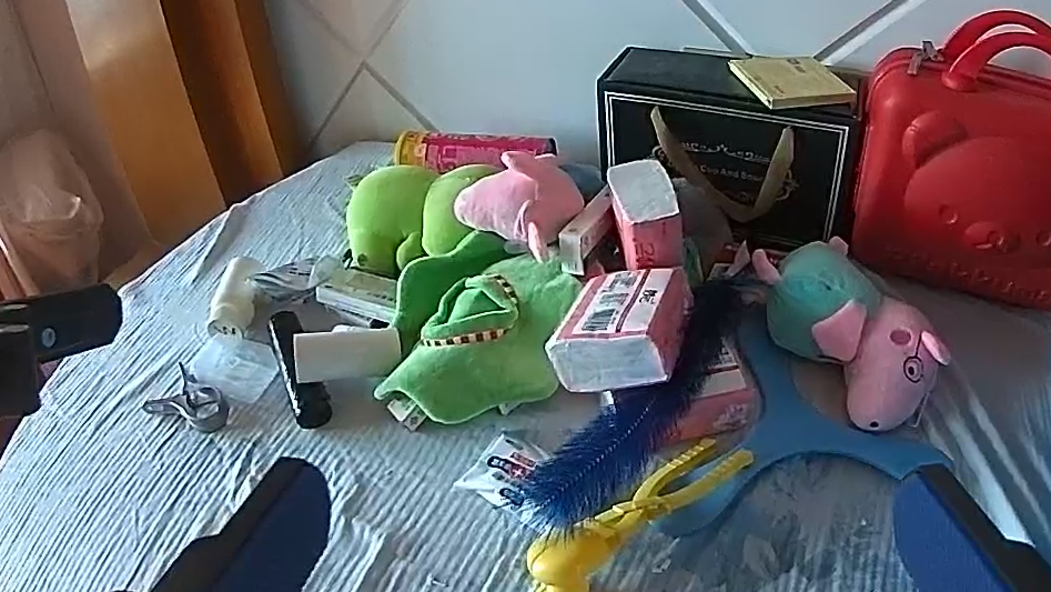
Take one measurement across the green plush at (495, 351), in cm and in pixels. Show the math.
Actual span ≈ 18.0 cm
Edges: (442, 424), (558, 265)
Span in pixels = √((558 − 442)² + (424 − 265)²) = 197 px
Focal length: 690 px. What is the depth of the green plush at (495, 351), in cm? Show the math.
Distance = focal length × actual span ÷ span in pixels = 690 × 18.0 ÷ 197 = 63.0 cm
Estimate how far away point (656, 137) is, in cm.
72.7
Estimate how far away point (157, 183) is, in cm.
106.0
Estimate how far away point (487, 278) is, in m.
0.636
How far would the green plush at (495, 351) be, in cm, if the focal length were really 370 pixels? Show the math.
Distance = focal length × actual span ÷ span in pixels = 370 × 18.0 ÷ 197 = 33.8 cm
